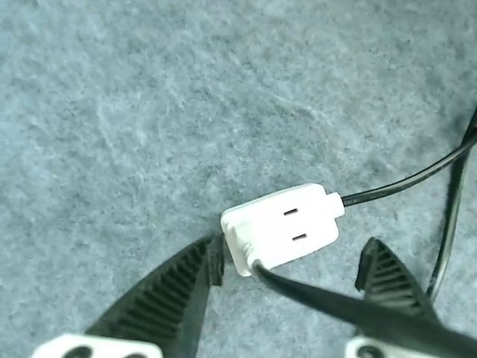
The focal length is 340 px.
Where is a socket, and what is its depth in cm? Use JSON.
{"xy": [280, 223], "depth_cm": 14.7}
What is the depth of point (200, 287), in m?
0.10
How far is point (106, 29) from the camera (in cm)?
16.1
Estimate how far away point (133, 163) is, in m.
0.16
